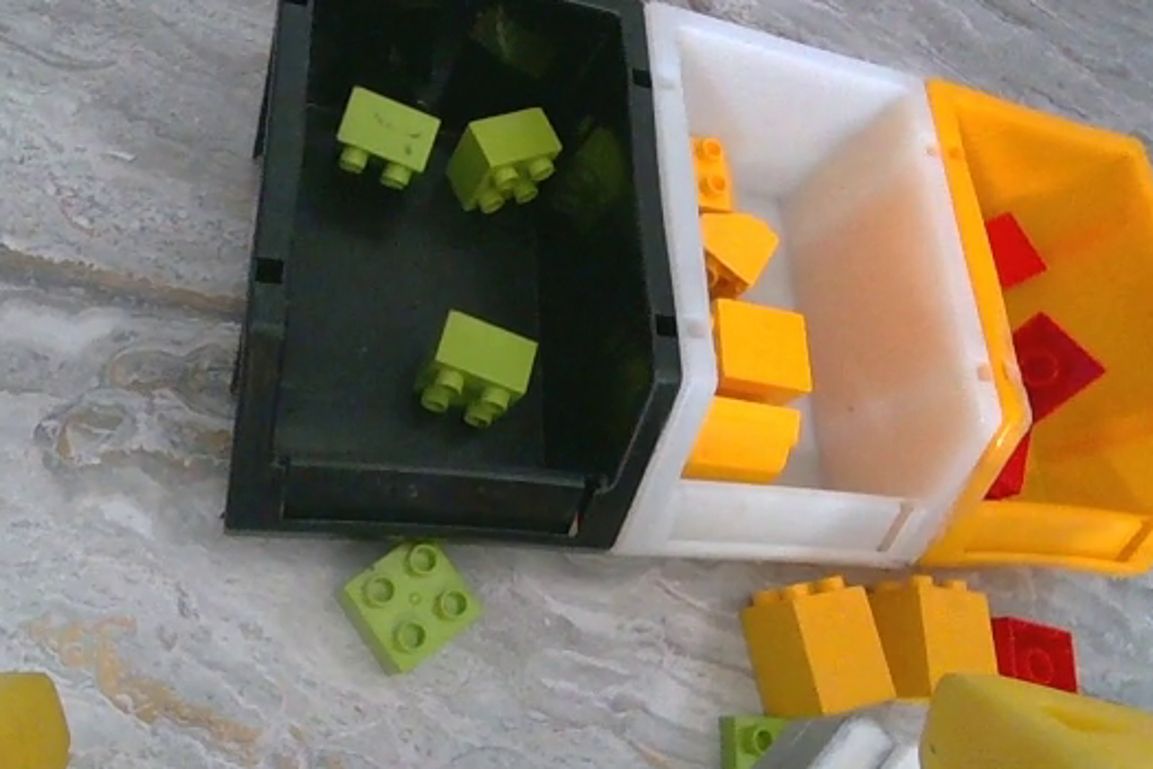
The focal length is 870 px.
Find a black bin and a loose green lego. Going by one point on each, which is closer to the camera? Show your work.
Black bin: at (262, 310), depth ~ 21.1 cm
Loose green lego: at (409, 603), depth ~ 25.9 cm
Compare the depths: 21.1 < 25.9
Answer: black bin
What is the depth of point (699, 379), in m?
0.247
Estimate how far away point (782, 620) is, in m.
0.295
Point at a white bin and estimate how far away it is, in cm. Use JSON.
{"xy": [866, 244], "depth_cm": 33.8}
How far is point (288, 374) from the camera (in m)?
0.288
